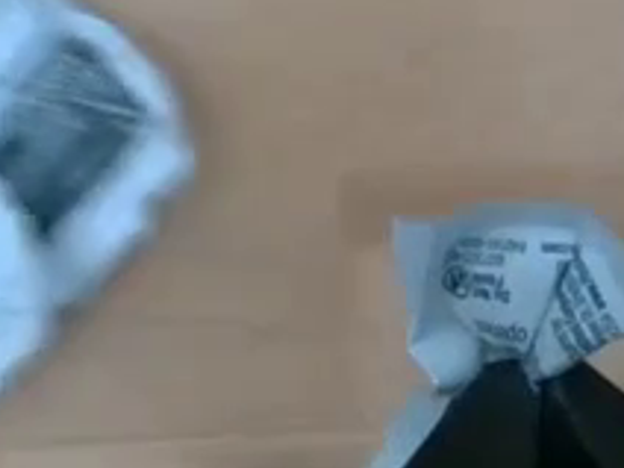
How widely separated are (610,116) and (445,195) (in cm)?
3.1

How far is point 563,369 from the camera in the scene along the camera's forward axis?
98 millimetres

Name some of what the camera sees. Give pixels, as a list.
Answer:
- white packet [525,295]

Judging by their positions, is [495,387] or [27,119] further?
[27,119]

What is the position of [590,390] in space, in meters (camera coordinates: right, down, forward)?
(0.028, 0.015, 0.091)

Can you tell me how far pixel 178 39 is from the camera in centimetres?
16.4

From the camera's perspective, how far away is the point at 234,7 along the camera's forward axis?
6.37 inches

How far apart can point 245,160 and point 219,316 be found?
0.03 metres

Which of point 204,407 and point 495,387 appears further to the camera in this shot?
point 204,407

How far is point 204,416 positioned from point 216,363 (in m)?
0.01

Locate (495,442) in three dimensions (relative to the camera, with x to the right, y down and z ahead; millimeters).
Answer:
(16, 18, 79)

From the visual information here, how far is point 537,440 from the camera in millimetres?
82

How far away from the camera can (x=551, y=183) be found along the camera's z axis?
0.527ft

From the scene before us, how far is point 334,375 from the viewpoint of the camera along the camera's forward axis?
17.1 cm

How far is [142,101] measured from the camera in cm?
16.4

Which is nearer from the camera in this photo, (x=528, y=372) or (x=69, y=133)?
(x=528, y=372)

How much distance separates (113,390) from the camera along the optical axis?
0.574ft

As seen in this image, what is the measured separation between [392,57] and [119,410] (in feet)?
0.26
